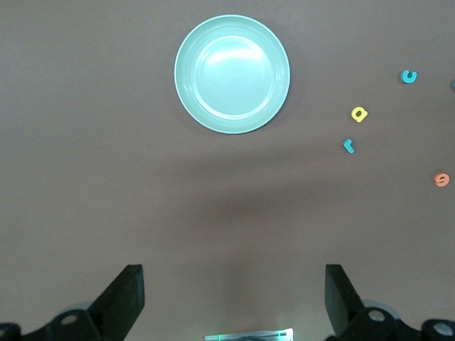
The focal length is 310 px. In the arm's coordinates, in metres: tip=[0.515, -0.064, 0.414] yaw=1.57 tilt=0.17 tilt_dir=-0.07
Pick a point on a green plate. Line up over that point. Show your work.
Green plate: pixel (232, 73)
Where the gripper would land: (251, 130)
Offset right in the picture ≈ -0.031 m
Offset up in the picture ≈ 0.104 m
Picture right, in the arm's axes = (cos(yaw), sin(yaw)) = (cos(1.57), sin(1.57)) = (0.001, 1.000)
Picture up, in the arm's axes = (-sin(yaw), cos(yaw)) = (-1.000, 0.001)
Move = offset right * picture right + offset up * picture up = -0.031 * (0.001, 1.000) + 0.104 * (-1.000, 0.001) = (-0.104, -0.031) m
New position = tip + move = (0.515, -0.064) + (-0.104, -0.031) = (0.411, -0.095) m
Distance to move = sqrt((-0.104)^2 + (-0.031)^2) = 0.109 m
Lined up to begin with (within 0.02 m)? 0.109 >= 0.02, so no
